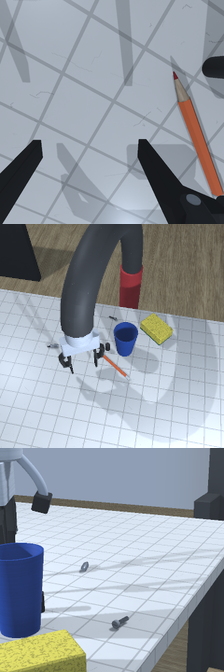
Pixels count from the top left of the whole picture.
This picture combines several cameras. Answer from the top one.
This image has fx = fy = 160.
**How far is the point at (1, 46) from the pencil near (197, 138)?
A. 91 mm B. 49 mm C. 169 mm D. 314 mm**
C. 169 mm

**Along the viewing direction, how far away is the pencil near (197, 138)?
A. 134 mm B. 278 mm**
A. 134 mm

**Depth of the point at (24, 121) from the viewer?
A. 40 mm B. 229 mm C. 128 mm D. 72 mm**
C. 128 mm

